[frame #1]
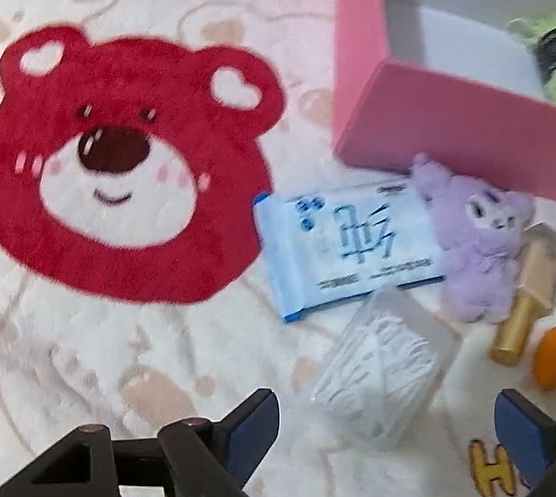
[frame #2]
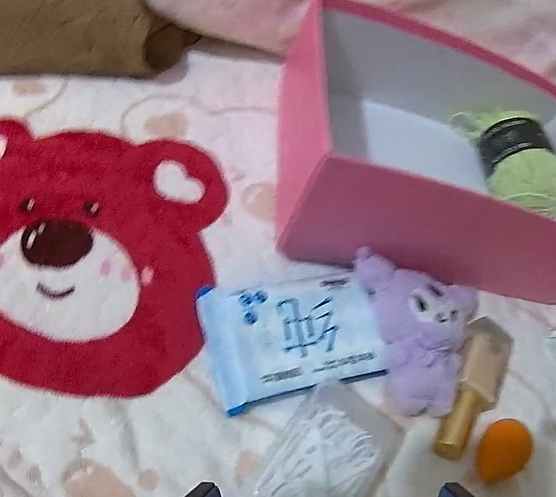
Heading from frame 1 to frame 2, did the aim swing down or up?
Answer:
up
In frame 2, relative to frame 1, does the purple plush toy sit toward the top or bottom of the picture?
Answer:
bottom
